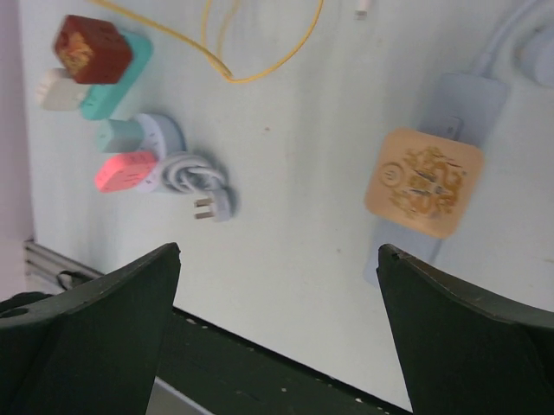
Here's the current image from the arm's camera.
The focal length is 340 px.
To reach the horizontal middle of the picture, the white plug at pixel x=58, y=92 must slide right.
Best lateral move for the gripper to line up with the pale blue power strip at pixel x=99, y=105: left.
